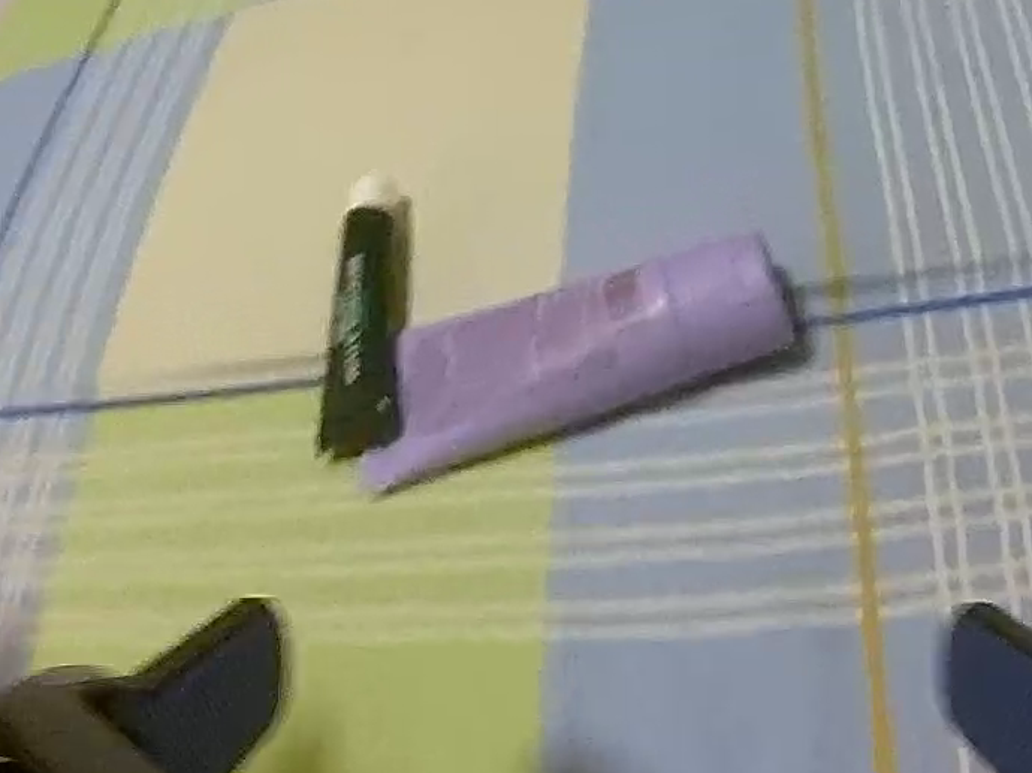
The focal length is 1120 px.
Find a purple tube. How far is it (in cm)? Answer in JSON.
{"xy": [554, 361], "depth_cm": 25.2}
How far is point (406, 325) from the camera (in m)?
0.285
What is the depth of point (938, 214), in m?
0.265
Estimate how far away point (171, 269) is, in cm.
31.9
